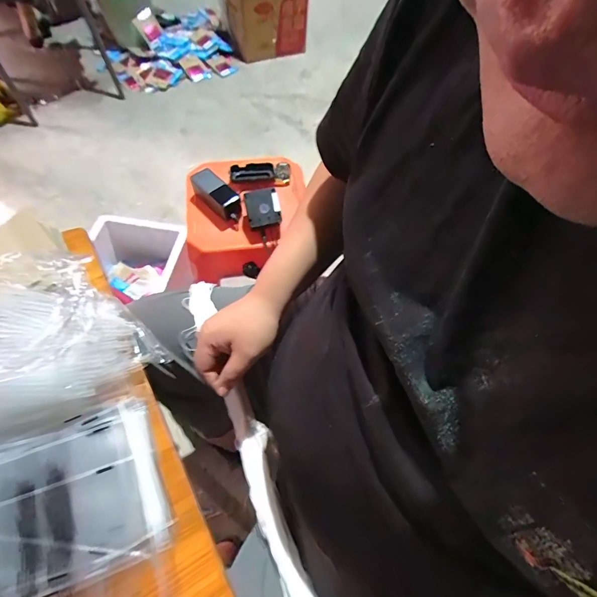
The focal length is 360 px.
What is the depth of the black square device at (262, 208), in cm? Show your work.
Edge pixels: (258, 189), (266, 227)
Physical span ≈ 8.3 cm
Apparent span = √((266 - 258)² + (227 - 189)²) = 39 px
Distance from the camera = focal length × physical span / apparent span = 360 × 8.3 / 39 = 76.6 cm
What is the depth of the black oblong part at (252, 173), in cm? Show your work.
Edge pixels: (229, 174), (274, 170)
Physical span ≈ 10.8 cm
Apparent span = √((274 - 229)² + (174 - 170)²) = 45 px
Distance from the camera = focal length × physical span / apparent span = 360 × 10.8 / 45 = 86.4 cm
